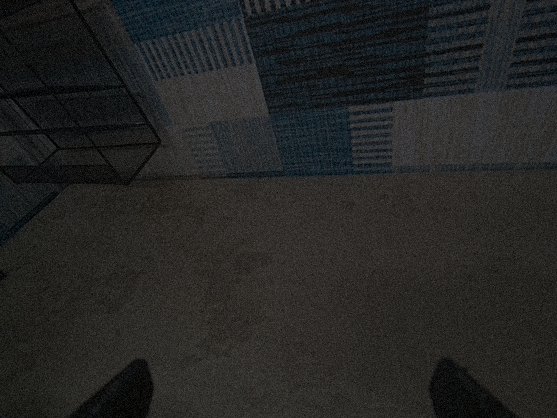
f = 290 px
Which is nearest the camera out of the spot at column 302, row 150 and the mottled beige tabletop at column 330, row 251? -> The mottled beige tabletop at column 330, row 251.
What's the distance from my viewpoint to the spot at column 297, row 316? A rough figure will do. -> 348 mm.
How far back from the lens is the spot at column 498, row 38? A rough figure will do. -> 353 mm.
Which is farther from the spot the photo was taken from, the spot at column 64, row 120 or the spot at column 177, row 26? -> The spot at column 64, row 120.
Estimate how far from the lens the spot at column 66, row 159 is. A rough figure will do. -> 705 mm.
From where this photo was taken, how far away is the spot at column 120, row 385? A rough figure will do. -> 82 mm.
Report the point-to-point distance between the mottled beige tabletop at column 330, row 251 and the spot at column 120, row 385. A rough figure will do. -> 343 mm.
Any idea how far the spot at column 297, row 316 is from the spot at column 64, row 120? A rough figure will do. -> 666 mm.
